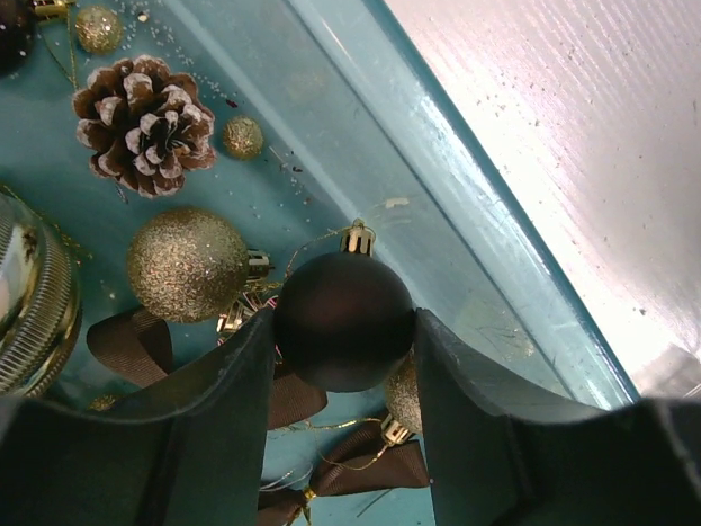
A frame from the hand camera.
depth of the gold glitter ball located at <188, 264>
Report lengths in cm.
Approx. 13.4 cm
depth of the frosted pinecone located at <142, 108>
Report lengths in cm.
Approx. 12.1 cm
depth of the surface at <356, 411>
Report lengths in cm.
Approx. 18.9 cm
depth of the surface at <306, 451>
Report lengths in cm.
Approx. 19.0 cm
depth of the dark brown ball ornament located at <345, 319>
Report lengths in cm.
Approx. 13.0 cm
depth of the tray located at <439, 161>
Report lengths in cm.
Approx. 17.0 cm
